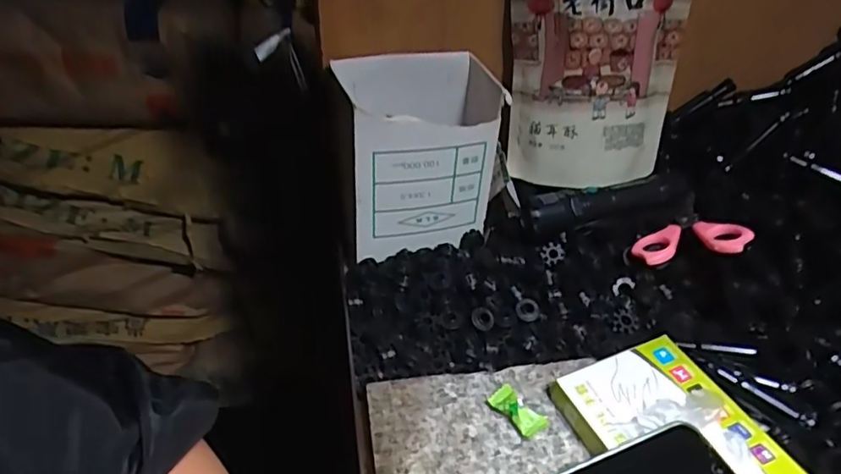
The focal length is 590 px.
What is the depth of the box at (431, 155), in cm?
48.8
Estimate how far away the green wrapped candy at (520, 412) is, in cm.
37.4
